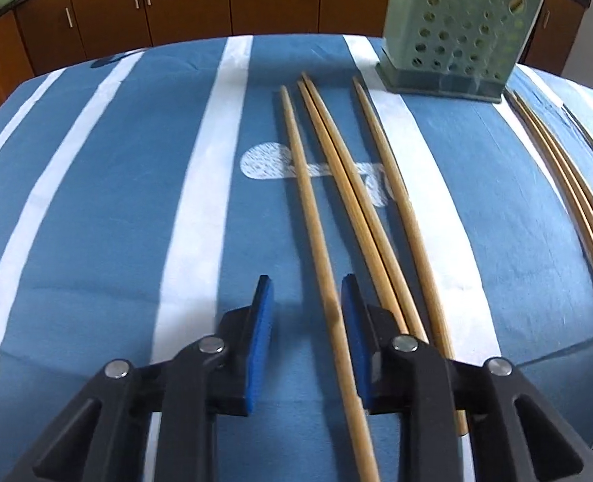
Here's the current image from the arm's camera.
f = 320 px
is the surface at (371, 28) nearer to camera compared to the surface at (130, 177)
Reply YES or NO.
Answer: NO
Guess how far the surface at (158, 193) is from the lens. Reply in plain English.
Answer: I'd estimate 17.3 cm.
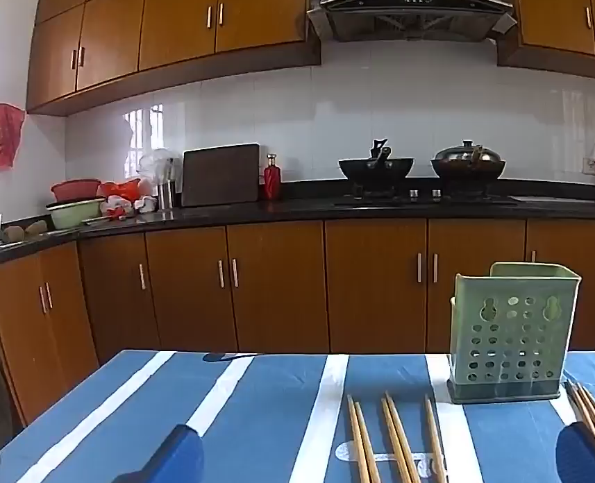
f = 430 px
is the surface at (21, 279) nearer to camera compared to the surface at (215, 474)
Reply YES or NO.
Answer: NO
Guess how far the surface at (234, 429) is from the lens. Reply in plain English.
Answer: I'd estimate 39.6 cm.
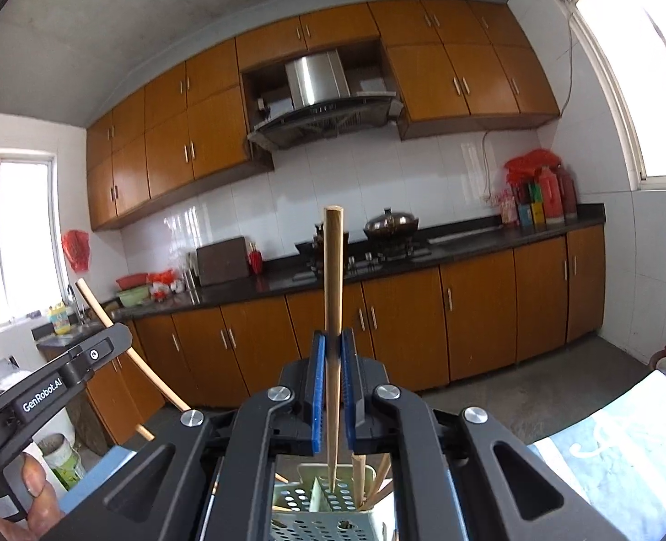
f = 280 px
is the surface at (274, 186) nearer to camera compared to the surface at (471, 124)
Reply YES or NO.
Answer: NO
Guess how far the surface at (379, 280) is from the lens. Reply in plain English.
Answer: I'd estimate 129.5 cm.
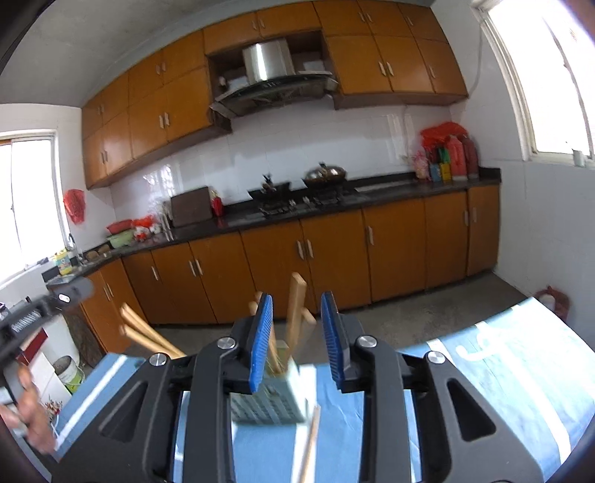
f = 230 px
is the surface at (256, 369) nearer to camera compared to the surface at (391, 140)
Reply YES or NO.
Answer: YES
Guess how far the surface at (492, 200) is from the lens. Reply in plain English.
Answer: I'd estimate 120.2 cm.
